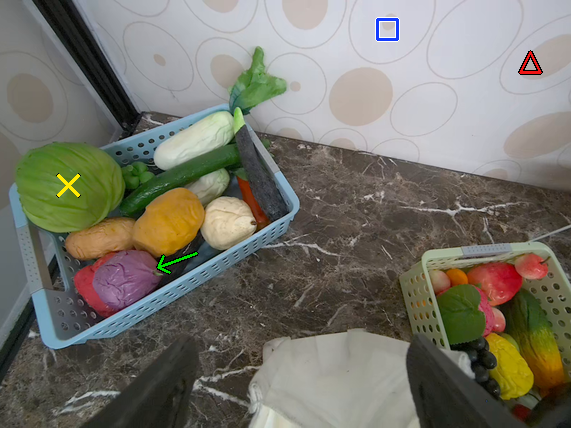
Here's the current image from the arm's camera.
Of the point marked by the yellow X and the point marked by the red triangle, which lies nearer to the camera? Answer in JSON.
{"answer": "point marked by the yellow X"}
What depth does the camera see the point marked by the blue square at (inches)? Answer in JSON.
{"answer_in": 12.2}
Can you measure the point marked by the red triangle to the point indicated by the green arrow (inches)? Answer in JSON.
{"answer_in": 21.5}
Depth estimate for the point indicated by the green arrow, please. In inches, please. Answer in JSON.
{"answer_in": 11.2}
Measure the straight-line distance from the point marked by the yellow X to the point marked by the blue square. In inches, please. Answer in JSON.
{"answer_in": 16.4}
